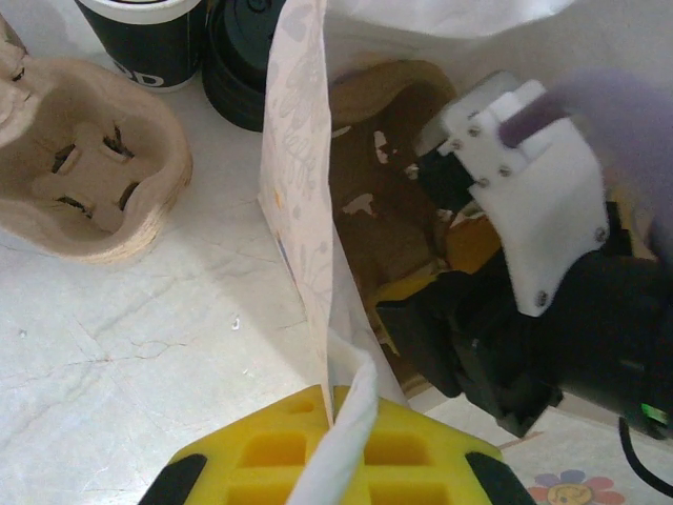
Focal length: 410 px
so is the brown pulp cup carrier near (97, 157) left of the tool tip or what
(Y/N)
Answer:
Y
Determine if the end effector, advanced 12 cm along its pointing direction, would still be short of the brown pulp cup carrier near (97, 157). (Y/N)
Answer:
Y
